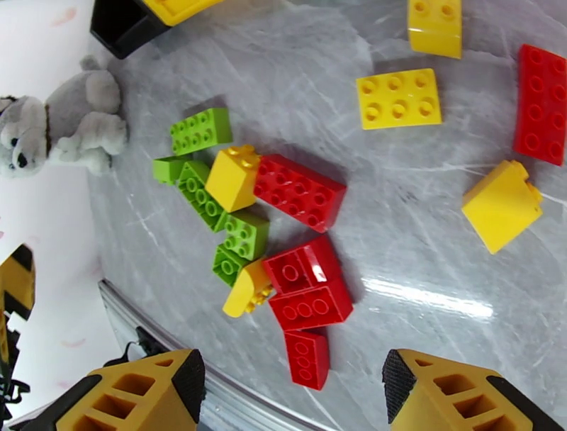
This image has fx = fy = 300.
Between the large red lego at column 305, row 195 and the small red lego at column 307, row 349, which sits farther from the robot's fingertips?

The small red lego.

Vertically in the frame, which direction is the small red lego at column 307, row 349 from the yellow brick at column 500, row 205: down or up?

Down.

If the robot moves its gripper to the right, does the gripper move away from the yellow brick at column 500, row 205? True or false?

False.

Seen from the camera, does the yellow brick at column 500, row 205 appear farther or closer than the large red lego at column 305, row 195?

Closer.

